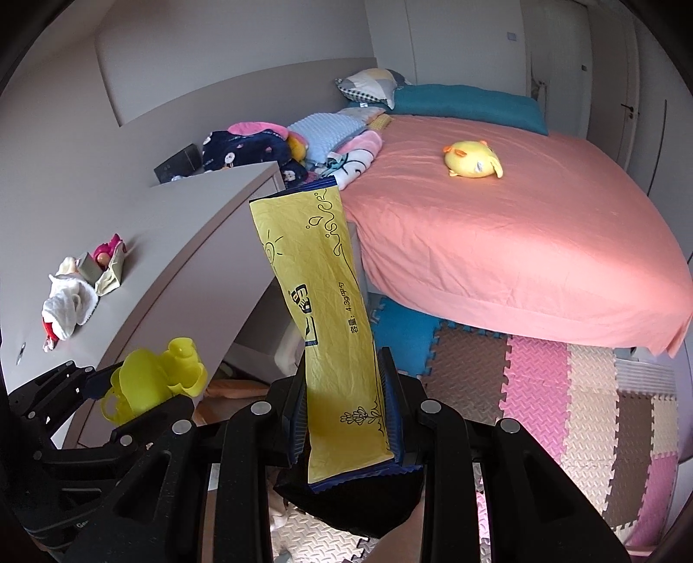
For this image, determine the depth of the yellow wrapper @ <321, 286>. I need it in inches.
Answer:
The depth is 4.0 inches.
At what distance from the camera does the yellow plush toy @ <472, 163> appear in inches?
Answer:
Around 29.7 inches.
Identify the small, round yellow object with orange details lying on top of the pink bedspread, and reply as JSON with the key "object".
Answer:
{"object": "plush toy"}
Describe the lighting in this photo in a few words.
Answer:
Fairly bright, soft indoor light
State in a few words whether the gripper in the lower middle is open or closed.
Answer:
Closed around an object
In three-dimensional space, how far apart are the yellow wrapper @ <321, 286> and the spot @ <147, 381> in inches?
Answer:
Estimated: 4.5 inches.
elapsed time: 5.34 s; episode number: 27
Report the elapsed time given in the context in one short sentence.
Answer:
The elapsed time is 5.34 s.
